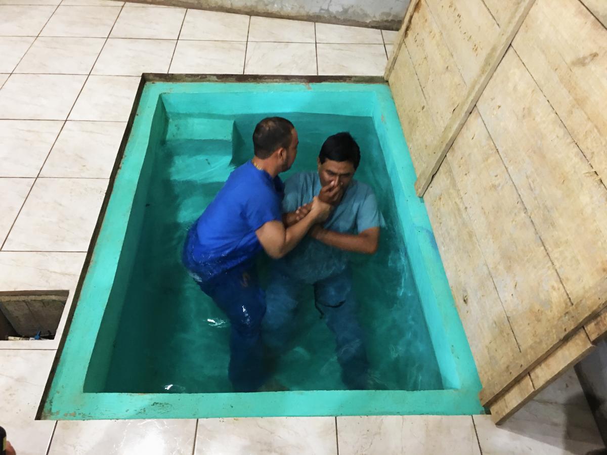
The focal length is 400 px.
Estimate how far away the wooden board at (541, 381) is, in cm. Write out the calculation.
Edge pixels: (491, 417), (587, 338)
Real size: about 38.8 cm
Apparent size = sqrt((587 - 491)^2 + (417 - 338)^2) = 124 px
Distance = focal length * real size / apparent size = 400 * 38.8 / 124 = 125.2 cm
